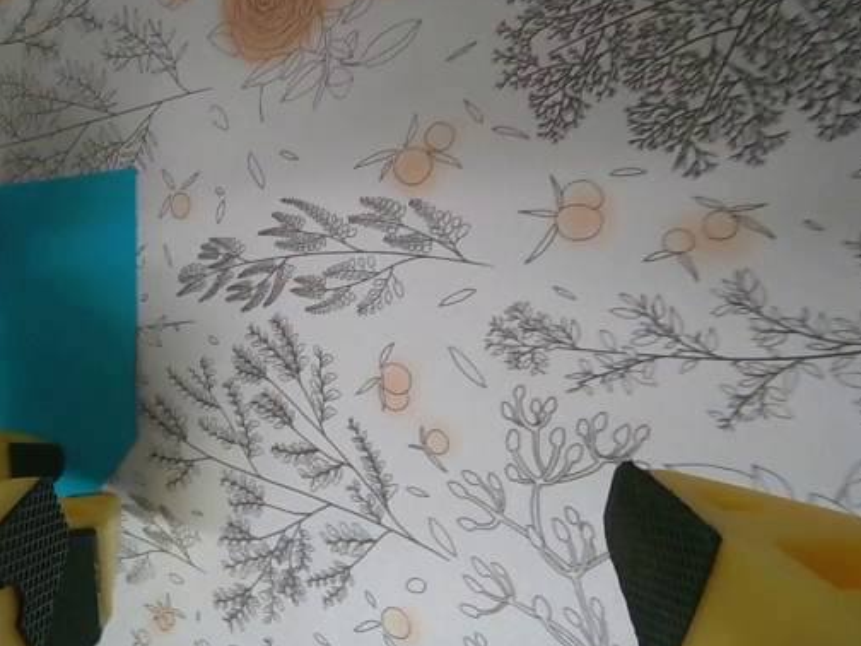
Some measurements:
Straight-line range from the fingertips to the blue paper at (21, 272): 233 mm.
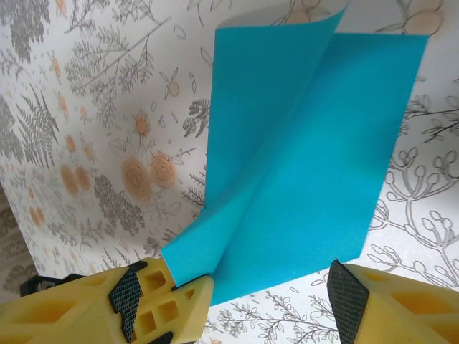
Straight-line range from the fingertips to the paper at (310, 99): 82 mm.
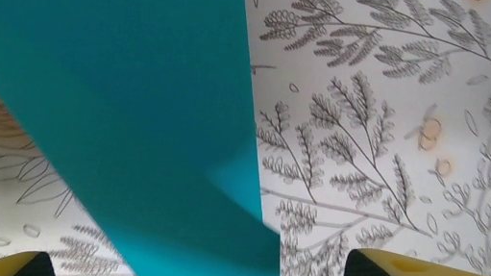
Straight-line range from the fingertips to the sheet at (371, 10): 113 mm.
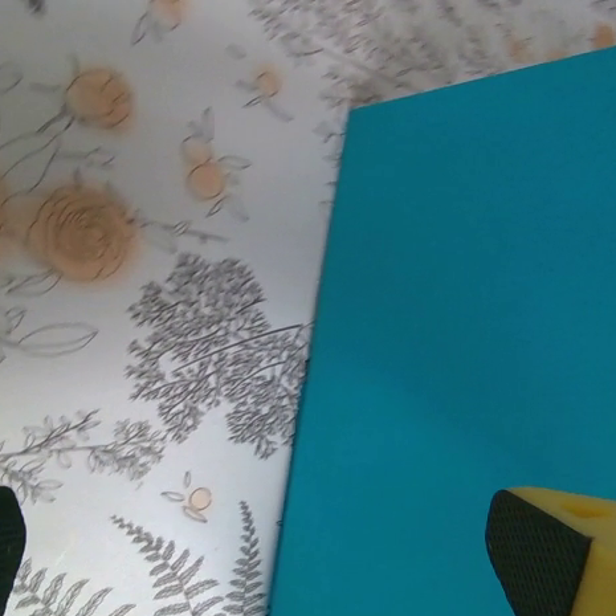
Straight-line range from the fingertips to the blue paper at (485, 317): 88 mm.
